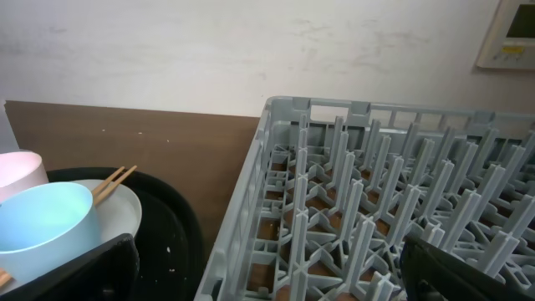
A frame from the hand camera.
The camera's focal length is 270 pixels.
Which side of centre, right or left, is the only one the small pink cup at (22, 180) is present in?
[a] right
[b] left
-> [b]
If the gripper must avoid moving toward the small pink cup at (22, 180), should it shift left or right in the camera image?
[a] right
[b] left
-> [a]
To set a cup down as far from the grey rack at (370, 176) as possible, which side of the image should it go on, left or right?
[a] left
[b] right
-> [a]
